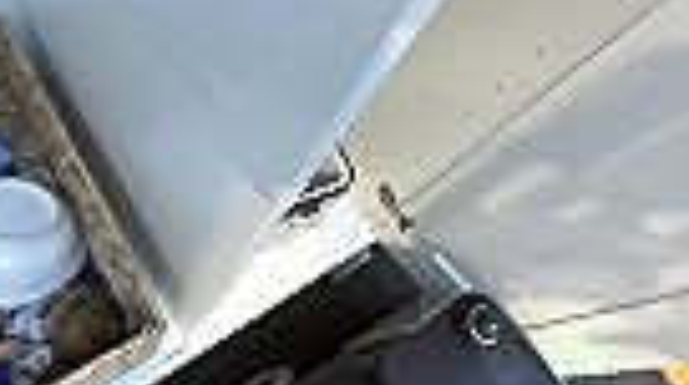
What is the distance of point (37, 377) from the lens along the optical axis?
0.561 metres

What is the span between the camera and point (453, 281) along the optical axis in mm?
821

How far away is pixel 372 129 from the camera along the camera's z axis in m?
0.775

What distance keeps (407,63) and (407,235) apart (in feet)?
1.074

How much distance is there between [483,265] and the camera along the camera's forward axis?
0.749 m

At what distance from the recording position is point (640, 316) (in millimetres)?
600

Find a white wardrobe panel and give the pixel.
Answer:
(220, 103)

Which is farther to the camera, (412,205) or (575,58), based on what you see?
(412,205)

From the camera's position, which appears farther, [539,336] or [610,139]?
[539,336]

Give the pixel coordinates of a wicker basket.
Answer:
(108, 245)

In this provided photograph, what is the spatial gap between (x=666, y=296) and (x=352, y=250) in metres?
0.498

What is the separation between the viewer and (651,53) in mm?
437

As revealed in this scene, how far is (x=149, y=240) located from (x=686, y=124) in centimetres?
62.6

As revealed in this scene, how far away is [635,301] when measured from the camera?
594 mm

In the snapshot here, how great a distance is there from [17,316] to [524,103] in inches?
27.22

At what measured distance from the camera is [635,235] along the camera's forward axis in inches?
21.57

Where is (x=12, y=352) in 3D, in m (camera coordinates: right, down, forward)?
(-0.411, 0.198, 0.560)

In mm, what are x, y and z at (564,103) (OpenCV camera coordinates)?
(254, -102, 522)
